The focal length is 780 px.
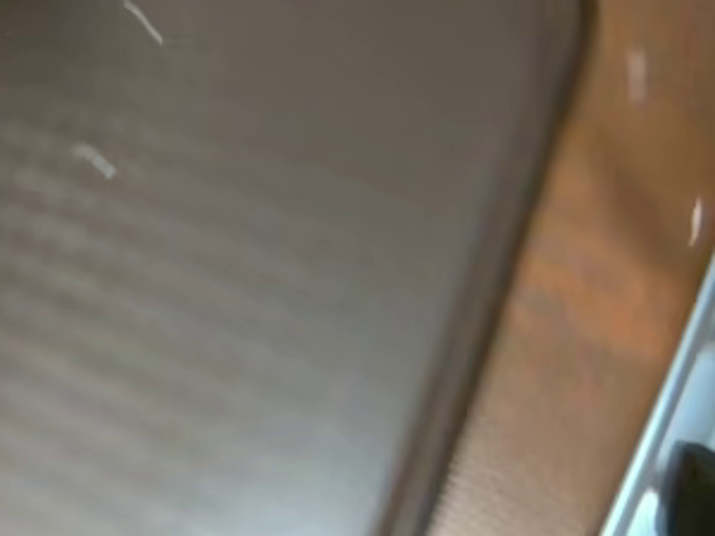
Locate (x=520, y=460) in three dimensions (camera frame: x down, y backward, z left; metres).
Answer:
(0.067, -0.277, -0.056)

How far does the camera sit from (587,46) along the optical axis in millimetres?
291

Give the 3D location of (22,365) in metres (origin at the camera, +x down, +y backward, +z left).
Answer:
(0.043, -0.334, 0.148)

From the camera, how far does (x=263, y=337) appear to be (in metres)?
0.307

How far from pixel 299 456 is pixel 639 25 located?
20.5 cm

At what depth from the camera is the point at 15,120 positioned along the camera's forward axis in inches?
13.97

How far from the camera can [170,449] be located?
31.0 centimetres

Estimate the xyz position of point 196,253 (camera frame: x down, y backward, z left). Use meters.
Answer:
(-0.006, -0.320, 0.067)

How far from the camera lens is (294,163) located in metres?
0.315

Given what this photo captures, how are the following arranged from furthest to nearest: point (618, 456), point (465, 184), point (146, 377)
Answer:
point (146, 377) → point (465, 184) → point (618, 456)

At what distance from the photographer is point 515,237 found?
288 mm

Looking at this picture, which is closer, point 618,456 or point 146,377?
point 618,456

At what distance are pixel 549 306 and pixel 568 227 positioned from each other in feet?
0.096

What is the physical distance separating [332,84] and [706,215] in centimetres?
14.9

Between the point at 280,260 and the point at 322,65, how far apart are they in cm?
8.3

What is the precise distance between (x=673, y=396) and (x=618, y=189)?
74 mm

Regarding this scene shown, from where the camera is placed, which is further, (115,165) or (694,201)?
(115,165)

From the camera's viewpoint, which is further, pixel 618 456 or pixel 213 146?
pixel 213 146

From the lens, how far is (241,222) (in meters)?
0.317

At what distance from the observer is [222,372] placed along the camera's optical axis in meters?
0.309

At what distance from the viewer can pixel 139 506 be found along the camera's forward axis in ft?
1.016

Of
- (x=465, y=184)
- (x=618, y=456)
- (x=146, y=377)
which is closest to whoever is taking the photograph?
(x=618, y=456)

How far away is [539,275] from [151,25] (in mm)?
204
